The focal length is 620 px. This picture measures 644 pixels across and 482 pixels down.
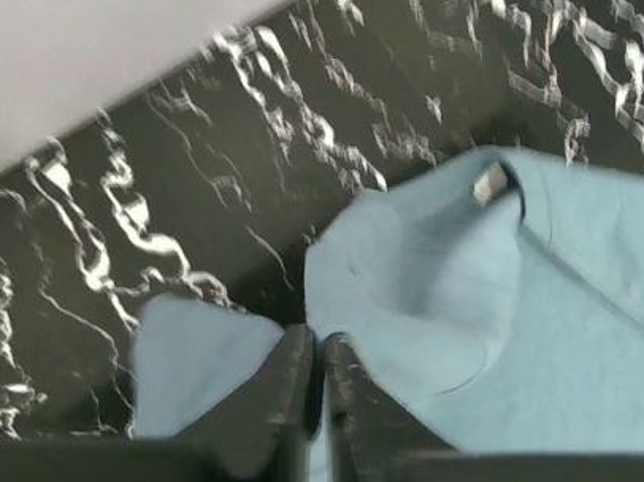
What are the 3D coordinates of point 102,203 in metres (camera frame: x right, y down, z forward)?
(-0.150, -0.025, 0.424)

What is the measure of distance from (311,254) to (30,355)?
19.5 cm

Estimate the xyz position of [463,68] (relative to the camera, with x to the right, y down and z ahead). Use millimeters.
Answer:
(104, -126, 458)

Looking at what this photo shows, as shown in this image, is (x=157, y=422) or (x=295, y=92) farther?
(x=295, y=92)

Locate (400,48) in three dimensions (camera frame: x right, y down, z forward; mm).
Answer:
(58, -142, 459)

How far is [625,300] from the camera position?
0.422m

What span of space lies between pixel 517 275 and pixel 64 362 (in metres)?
0.307

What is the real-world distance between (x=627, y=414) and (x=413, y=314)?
0.158 m

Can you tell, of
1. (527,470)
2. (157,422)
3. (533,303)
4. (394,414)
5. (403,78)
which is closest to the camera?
(527,470)

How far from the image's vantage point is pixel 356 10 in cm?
46.5

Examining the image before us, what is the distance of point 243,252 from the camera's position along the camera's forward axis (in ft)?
1.380

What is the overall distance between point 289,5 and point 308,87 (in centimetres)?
6.8

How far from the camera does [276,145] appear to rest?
43.9 cm

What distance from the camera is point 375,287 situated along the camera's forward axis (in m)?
0.409

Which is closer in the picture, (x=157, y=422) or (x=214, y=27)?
(x=157, y=422)

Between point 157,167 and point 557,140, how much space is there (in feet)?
0.938

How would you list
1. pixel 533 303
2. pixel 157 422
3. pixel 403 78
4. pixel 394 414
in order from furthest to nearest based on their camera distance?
pixel 403 78, pixel 533 303, pixel 157 422, pixel 394 414

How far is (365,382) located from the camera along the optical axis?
10.3 centimetres

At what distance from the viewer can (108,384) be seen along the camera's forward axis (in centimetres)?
39.8

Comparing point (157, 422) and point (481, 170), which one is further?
point (481, 170)

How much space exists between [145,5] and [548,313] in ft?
1.071

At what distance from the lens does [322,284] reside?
406 mm

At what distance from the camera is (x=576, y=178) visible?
433 mm
